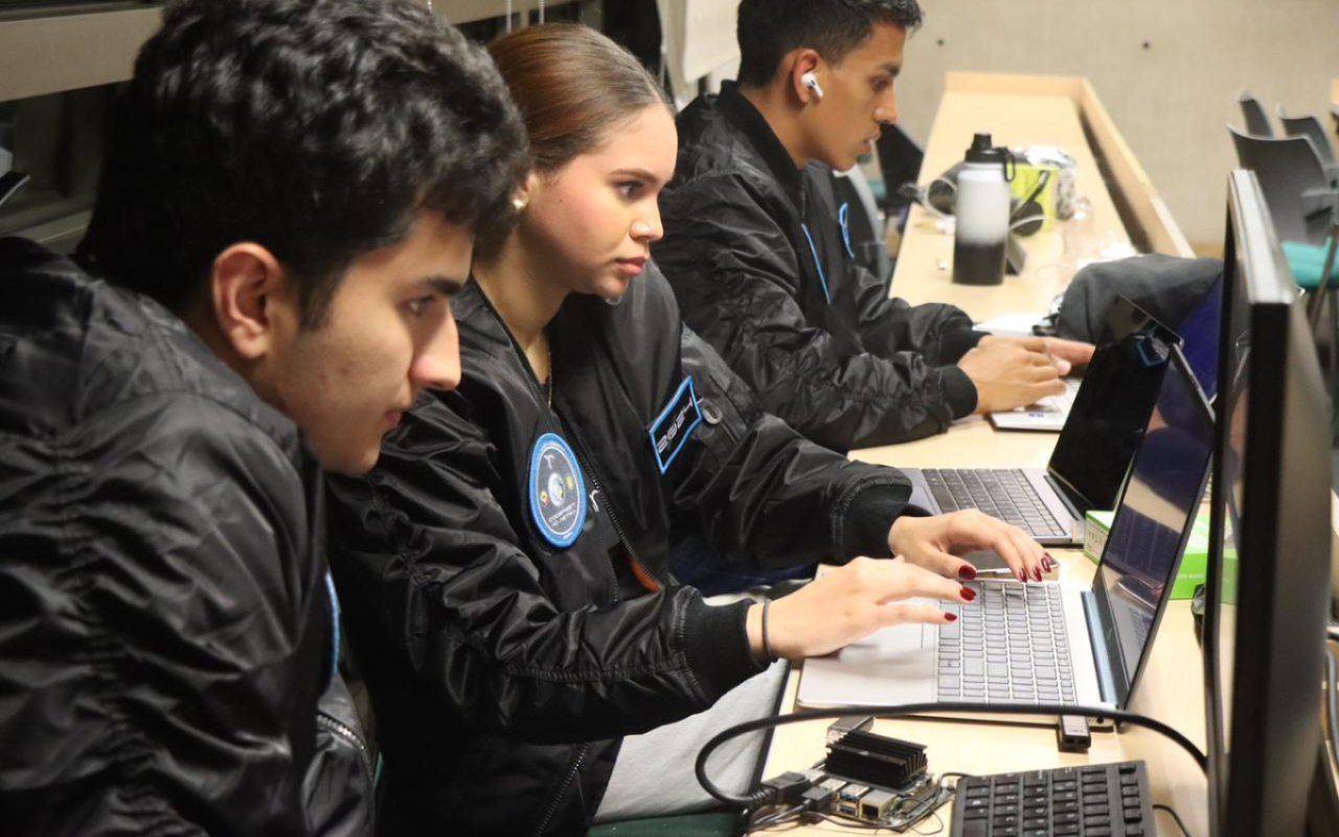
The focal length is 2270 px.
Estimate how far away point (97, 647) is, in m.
1.308
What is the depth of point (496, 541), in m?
1.816
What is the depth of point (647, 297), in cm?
224.9
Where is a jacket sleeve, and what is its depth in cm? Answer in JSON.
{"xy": [511, 607], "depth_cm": 179.8}
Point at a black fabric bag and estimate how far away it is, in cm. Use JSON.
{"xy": [1137, 287], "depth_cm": 287.7}
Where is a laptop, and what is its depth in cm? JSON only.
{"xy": [1051, 612], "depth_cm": 200.3}
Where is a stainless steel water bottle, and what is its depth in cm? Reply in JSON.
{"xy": [981, 215], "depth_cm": 340.6}
